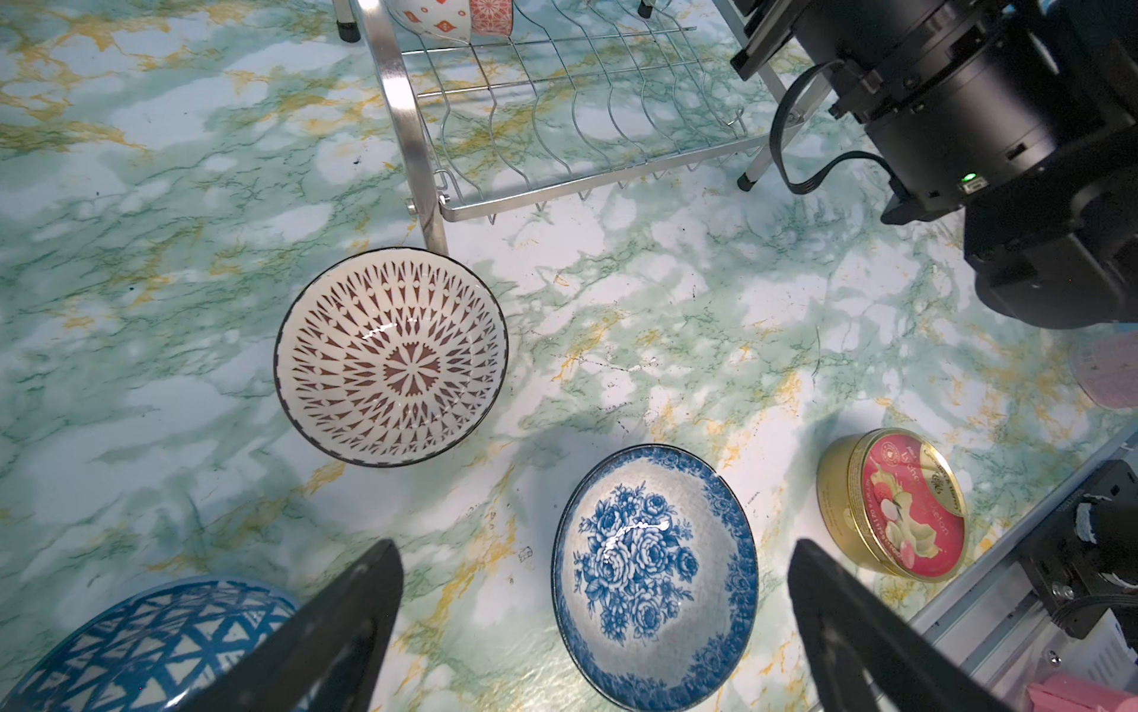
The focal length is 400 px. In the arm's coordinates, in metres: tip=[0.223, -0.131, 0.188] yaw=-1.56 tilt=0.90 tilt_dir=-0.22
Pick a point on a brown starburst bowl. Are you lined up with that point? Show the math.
Brown starburst bowl: at (393, 342)
Going straight down, the gripper lands at: (511, 532)
Gap right in the image: about -0.085 m
Gap up in the image: about 0.106 m
Image right, in the arm's axes = (cos(yaw), sin(yaw)) = (cos(-1.56), sin(-1.56)) = (0.011, -1.000)
Image up, in the arm's axes = (-sin(yaw), cos(yaw)) = (1.000, 0.011)
Move = gap right * image right + gap up * image up = -0.085 * (0.011, -1.000) + 0.106 * (1.000, 0.011) = (0.105, 0.086) m
Goal = tip + move = (0.223, -0.131) + (0.105, 0.086) = (0.328, -0.045) m
Length of the move = sqrt(0.105^2 + 0.086^2) = 0.136 m
Lined up (within 0.02 m)? 0.136 >= 0.02, so no
